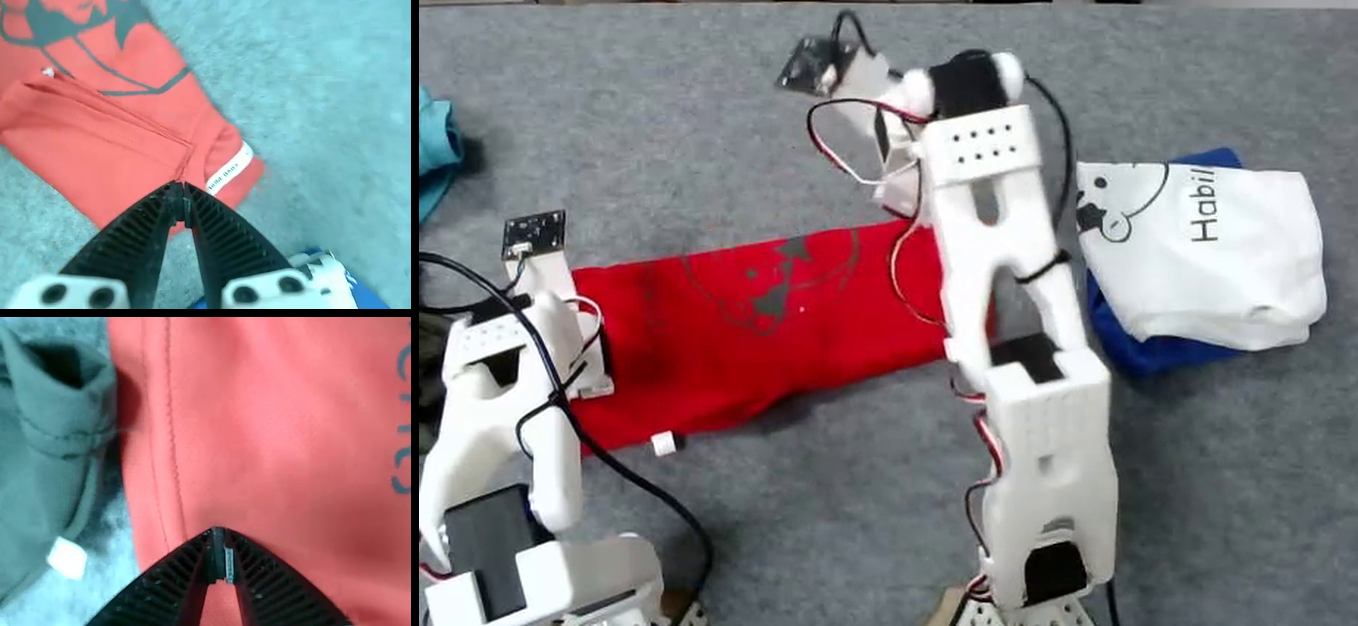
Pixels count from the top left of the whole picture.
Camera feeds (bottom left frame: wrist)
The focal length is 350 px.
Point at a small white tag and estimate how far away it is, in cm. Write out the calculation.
Location: (66, 558)
Endpoints: (50, 550), (85, 567)
Apparent size = sqrt((85 - 50)^2 + (567 - 550)^2) = 39 px
Actual size ≈ 1.3 cm
Distance from the camera = focal length * actual size / apparent size = 350 * 1.3 / 39 = 11.7 cm
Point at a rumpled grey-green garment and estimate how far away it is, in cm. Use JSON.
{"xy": [46, 453], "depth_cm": 8.3}
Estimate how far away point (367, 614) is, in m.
0.12
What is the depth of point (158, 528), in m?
0.12
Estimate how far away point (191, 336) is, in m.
0.10
